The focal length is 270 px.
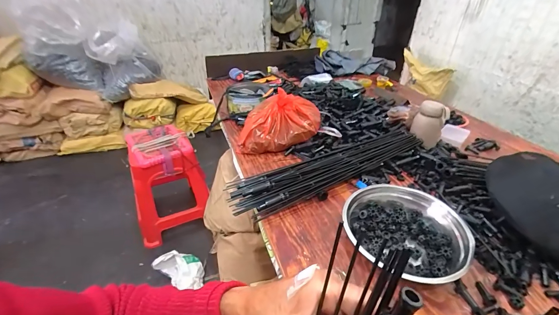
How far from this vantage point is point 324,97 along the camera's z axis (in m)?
1.118

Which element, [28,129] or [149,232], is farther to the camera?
[28,129]

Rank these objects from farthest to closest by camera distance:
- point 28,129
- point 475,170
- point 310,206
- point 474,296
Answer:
point 28,129, point 475,170, point 310,206, point 474,296

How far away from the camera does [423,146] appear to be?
31.64 inches

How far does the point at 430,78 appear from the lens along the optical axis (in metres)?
1.924

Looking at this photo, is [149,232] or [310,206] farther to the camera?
[149,232]

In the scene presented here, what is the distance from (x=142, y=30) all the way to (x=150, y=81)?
45.6 cm

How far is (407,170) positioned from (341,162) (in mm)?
194

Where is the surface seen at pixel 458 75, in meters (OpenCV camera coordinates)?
(1.274, -0.586, 1.936)

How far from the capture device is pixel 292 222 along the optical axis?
1.947 ft

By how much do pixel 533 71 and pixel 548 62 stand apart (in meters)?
0.078

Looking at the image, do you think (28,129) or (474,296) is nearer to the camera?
(474,296)

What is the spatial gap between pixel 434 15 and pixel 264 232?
2.238 meters

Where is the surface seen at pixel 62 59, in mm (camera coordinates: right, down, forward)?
(-1570, -707, 1969)

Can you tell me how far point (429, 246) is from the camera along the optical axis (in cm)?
52.1

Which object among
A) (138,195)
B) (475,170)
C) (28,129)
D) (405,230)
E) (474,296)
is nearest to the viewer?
(474,296)

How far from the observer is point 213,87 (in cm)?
137.4

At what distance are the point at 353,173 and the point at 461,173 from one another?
269mm

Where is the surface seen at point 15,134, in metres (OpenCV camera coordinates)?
(-1.970, -0.173, 2.026)

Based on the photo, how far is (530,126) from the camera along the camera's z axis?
5.309 ft

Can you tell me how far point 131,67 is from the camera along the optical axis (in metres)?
2.191

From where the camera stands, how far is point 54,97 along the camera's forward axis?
2.010m

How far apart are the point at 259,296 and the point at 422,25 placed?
8.415 feet
